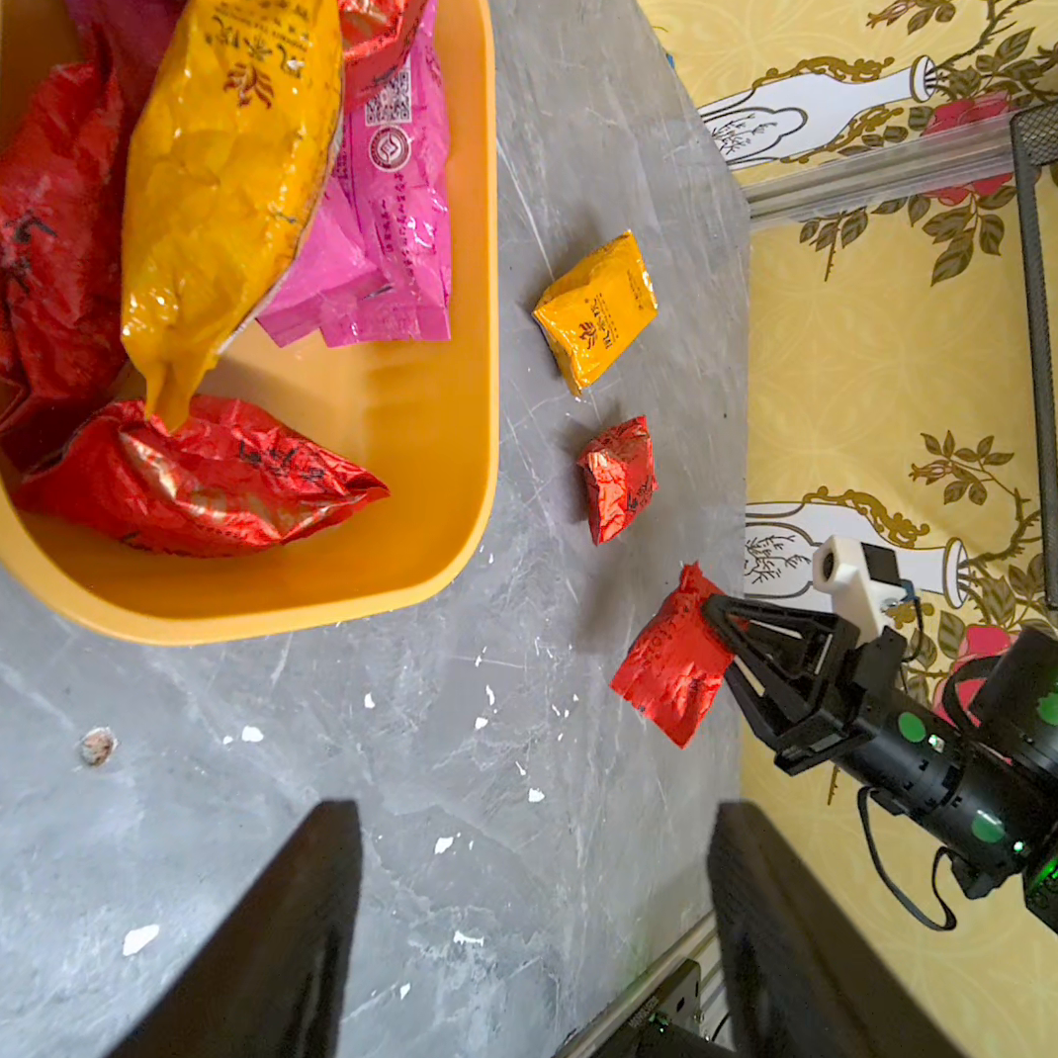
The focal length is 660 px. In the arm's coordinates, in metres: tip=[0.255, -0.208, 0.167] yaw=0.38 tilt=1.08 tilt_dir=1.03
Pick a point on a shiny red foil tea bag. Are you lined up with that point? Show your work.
Shiny red foil tea bag: pixel (233, 487)
Where the gripper would land if lowered straight down: (42, 691)
Offset right in the image ≈ 0.027 m
Offset up in the image ≈ 0.053 m
Image right, in the arm's axes = (cos(yaw), sin(yaw)) = (cos(0.38), sin(0.38)) = (0.929, 0.371)
Image up, in the arm's axes = (-sin(yaw), cos(yaw)) = (-0.371, 0.929)
Move = offset right × image right + offset up × image up = 0.027 × (0.929, 0.371) + 0.053 × (-0.371, 0.929) = (0.005, 0.059) m
New position = tip + move = (0.255, -0.208) + (0.005, 0.059) = (0.260, -0.149) m
Distance to move = √(0.005² + 0.059²) = 0.059 m
Lined up (within 0.02 m)? 0.059 ≥ 0.02, so no
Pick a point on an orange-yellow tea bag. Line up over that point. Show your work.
Orange-yellow tea bag: pixel (226, 170)
Where the gripper would land if lowered straight down: (42, 691)
Offset right in the image ≈ -0.003 m
Offset up in the image ≈ 0.116 m
Image right, in the arm's axes = (cos(yaw), sin(yaw)) = (cos(0.38), sin(0.38)) = (0.929, 0.371)
Image up, in the arm's axes = (-sin(yaw), cos(yaw)) = (-0.371, 0.929)
Move = offset right × image right + offset up × image up = -0.003 × (0.929, 0.371) + 0.116 × (-0.371, 0.929) = (-0.046, 0.107) m
New position = tip + move = (0.255, -0.208) + (-0.046, 0.107) = (0.209, -0.101) m
Distance to move = √((-0.046)² + 0.107²) = 0.116 m
Lined up before moving (within 0.02 m)? 0.116 ≥ 0.02, so no
